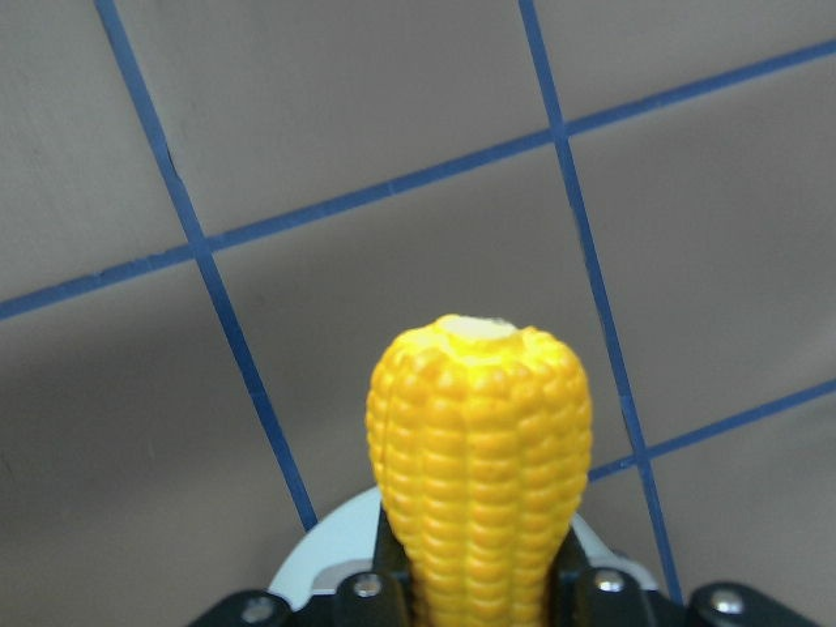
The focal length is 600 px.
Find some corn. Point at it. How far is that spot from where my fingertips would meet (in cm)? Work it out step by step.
Where the fingertips would meet: at (468, 532), depth: about 16.0 cm
Corn: at (480, 405), depth: about 11.1 cm
Ahead = object depth - fingertip depth = 11.1 - 16.0 = -4.9 cm
Right of the fingertips: about -0.2 cm
Down from the fingertips: about -4.1 cm
Total distance = sqrt(ahead^2 + right^2 + down^2) = sqrt((-4.9)^2 + (-0.2)^2 + (-4.1)^2) = 6.4 cm
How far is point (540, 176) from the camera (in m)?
0.399
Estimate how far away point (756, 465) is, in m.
0.463
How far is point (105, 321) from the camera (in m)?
0.364
